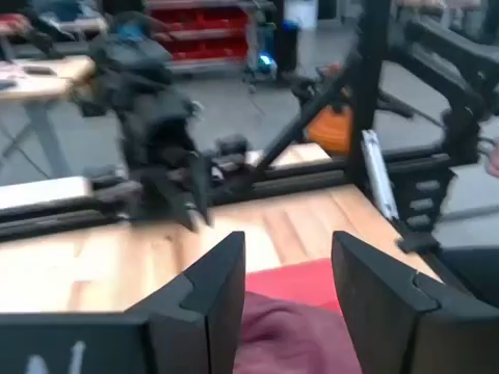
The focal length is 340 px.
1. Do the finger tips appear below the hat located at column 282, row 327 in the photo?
no
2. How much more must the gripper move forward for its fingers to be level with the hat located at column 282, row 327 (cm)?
about 12.7 cm
